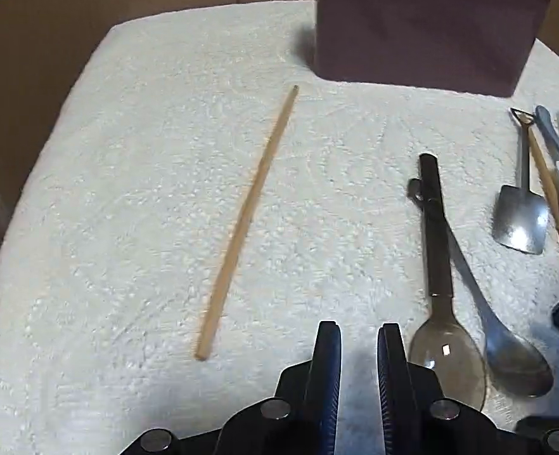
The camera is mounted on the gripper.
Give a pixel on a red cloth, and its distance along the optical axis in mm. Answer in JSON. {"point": null, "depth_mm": null}
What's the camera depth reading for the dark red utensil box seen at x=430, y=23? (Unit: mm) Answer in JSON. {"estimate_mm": 243}
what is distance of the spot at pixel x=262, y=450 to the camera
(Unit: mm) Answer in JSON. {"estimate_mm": 67}
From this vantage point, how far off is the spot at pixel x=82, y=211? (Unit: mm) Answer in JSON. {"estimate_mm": 210}
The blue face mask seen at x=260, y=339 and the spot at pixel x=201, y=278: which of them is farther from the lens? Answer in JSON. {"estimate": null}
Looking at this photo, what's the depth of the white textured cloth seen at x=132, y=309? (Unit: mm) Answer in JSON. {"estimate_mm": 168}
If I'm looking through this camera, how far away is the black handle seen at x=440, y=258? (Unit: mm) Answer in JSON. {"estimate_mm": 174}
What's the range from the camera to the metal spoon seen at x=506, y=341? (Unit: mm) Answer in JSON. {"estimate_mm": 145}
